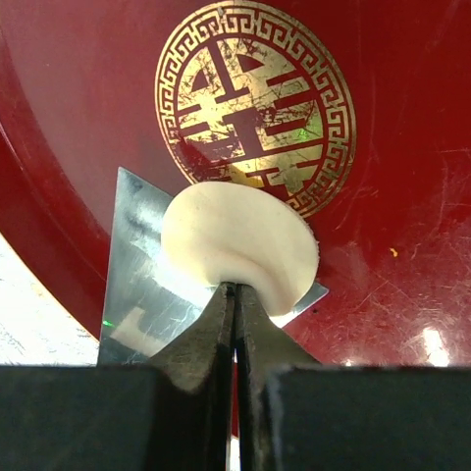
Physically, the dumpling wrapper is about 55 millimetres in length.
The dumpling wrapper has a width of 32 millimetres.
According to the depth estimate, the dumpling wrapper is 137 millimetres from the camera.
